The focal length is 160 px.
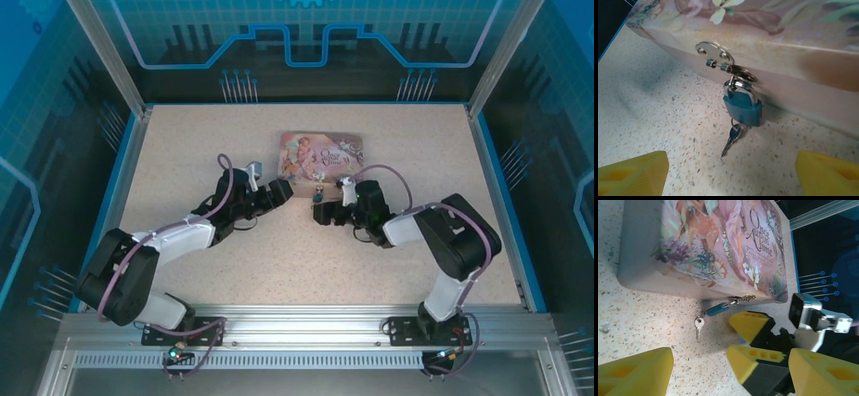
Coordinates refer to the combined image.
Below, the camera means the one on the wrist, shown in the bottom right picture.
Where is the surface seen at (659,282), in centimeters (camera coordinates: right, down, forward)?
(-5.9, -1.3, 13.6)

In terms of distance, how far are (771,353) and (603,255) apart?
19.8cm

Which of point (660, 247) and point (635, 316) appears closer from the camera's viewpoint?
point (660, 247)

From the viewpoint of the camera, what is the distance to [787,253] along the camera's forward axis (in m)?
0.611

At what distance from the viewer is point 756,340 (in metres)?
0.266

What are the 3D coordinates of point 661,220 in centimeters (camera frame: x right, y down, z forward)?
(-4.5, -5.1, 10.5)

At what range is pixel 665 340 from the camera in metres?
0.185

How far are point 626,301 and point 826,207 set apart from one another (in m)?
0.792

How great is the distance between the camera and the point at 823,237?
2.204ft

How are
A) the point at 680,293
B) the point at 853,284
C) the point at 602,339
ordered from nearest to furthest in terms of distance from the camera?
the point at 602,339, the point at 680,293, the point at 853,284

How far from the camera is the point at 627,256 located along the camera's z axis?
0.464 ft

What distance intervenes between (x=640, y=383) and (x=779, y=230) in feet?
1.001

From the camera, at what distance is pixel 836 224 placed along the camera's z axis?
0.644 meters

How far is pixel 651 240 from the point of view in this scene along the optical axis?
0.110 metres

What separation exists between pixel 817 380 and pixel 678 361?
0.549 feet

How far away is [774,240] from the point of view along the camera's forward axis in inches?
10.43

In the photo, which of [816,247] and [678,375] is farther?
[816,247]
